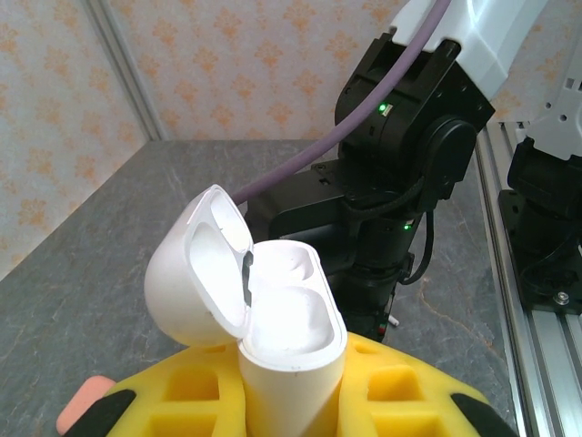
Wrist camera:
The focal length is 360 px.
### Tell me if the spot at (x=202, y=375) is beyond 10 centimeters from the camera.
No.

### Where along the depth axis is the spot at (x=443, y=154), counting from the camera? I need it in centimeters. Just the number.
19.1

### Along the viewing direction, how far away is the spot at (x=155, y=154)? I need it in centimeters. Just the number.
79.9

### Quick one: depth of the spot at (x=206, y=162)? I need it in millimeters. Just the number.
731

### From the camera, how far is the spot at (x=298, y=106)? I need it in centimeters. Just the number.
75.0

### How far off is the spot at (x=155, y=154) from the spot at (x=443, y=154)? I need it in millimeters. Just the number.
724

